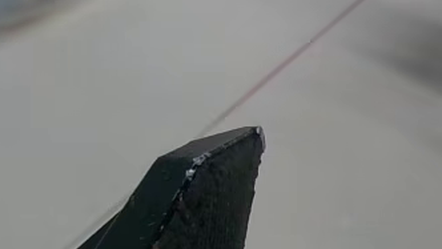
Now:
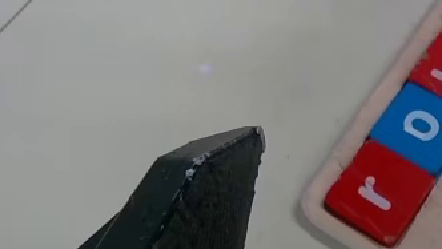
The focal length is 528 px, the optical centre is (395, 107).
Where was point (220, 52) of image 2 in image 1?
[363, 211]
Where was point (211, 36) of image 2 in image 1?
[356, 194]
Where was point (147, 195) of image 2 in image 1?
on the gripper
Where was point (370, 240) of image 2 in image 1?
out of view
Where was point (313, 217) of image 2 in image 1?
out of view
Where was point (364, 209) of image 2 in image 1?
out of view
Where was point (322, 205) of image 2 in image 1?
out of view
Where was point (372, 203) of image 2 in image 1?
out of view
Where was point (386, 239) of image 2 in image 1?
out of view
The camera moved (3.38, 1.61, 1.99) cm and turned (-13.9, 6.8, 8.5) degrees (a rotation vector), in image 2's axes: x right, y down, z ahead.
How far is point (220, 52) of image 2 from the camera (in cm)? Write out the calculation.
Match in image 1: (363, 211)
Lens distortion: small
Corrected for the turn = (363, 211) rotated by (13.9, -6.8, -8.5) degrees = (307, 91)
Disparity in x = 307 - 220 = 87 px
Pixels from centre = 307 - 395 = -88 px
Depth = (focal length · move right - pixels from centre · move ahead) / disparity = (528 · 3.38 - (-88) · 1.99) / 87 = (1784.64 - (-175.12)) / 87 = 1959.76 / 87 = 22.5 cm
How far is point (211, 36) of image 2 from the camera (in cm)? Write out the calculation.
Match in image 1: (356, 194)
Lens distortion: small
Corrected for the turn = (356, 194) rotated by (13.9, -6.8, -8.5) degrees = (297, 75)
Disparity in x = 297 - 211 = 86 px
Pixels from centre = 297 - 395 = -98 px
Depth = (focal length · move right - pixels from centre · move ahead) / disparity = (528 · 3.38 - (-98) · 1.99) / 86 = (1784.64 - (-195.02)) / 86 = 1979.66 / 86 = 23.0 cm
